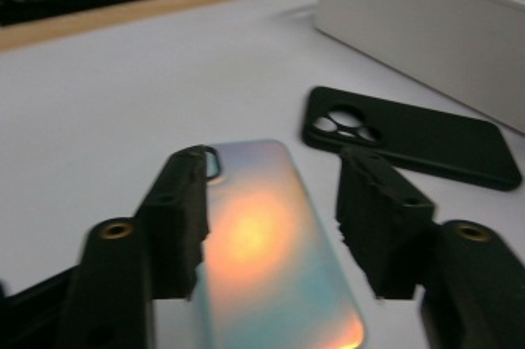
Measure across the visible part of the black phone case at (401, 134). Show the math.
Actual size ≈ 16.1 cm
Edge pixels: (306, 113), (512, 160)
Size in the image = √((512 − 306)² + (160 − 113)²) = 211 px
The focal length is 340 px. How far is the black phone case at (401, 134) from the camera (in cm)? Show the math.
Distance from the camera = focal length × actual size ÷ size in the image = 340 × 16.1 ÷ 211 = 25.9 cm
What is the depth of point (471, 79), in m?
0.302
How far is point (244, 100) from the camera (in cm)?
29.6
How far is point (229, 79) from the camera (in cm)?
31.6
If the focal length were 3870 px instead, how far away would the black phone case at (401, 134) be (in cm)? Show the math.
Distance from the camera = focal length × actual size ÷ size in the image = 3870 × 16.1 ÷ 211 = 295.3 cm
